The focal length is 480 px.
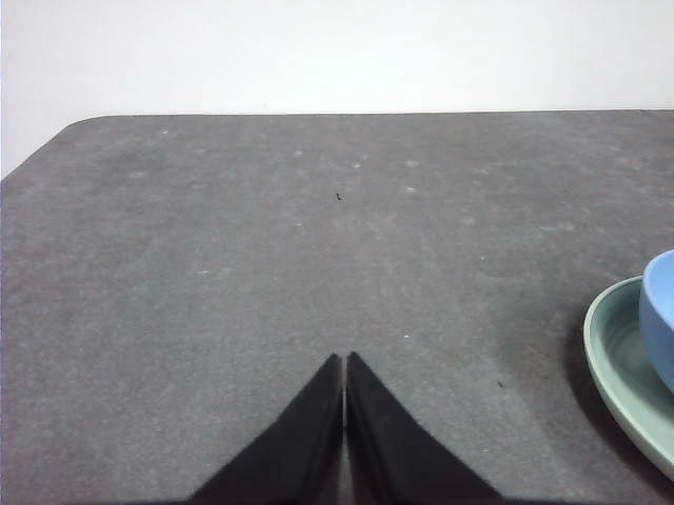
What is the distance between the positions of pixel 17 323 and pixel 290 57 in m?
0.486

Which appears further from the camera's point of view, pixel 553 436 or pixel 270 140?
pixel 270 140

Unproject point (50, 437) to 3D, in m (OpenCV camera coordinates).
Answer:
(-0.145, 0.091, 0.236)

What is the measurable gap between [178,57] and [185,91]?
0.143ft

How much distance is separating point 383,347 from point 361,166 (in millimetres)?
289

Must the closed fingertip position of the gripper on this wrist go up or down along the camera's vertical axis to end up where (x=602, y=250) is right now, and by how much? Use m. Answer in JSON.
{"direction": "up", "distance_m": 0.031}

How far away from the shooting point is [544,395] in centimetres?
26.6

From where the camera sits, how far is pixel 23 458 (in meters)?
0.226

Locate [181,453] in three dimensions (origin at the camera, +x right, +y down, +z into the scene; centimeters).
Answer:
(-7.8, 9.7, 23.0)

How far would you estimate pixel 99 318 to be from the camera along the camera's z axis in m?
0.312

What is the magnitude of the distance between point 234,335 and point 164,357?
42 mm

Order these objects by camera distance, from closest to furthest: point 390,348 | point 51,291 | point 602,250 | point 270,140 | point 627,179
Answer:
point 390,348
point 51,291
point 602,250
point 627,179
point 270,140

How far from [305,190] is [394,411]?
0.404m

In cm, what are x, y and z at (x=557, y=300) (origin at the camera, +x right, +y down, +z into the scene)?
(15.0, 3.3, 33.9)

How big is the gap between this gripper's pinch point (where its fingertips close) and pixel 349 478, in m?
0.125

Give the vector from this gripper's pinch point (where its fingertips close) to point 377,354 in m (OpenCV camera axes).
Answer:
(0.019, 0.032, 0.167)

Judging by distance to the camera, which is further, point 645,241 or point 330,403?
point 645,241

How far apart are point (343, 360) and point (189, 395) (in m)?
0.088

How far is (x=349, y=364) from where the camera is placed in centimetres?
12.4

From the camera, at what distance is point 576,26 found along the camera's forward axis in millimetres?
676

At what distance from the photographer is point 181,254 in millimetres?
380

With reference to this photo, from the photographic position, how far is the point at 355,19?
63.8 centimetres

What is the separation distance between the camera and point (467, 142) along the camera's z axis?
612mm

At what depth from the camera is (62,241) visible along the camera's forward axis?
39.2 centimetres

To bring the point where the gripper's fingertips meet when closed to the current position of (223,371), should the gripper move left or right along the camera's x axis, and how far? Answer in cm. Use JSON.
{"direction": "left", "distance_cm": 7.1}

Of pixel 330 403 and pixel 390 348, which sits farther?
pixel 390 348

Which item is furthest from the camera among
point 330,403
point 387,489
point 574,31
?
point 574,31
